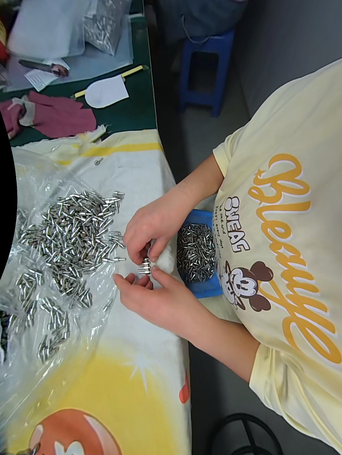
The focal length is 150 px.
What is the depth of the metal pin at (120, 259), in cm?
28.5
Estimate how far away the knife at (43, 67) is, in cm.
38.6
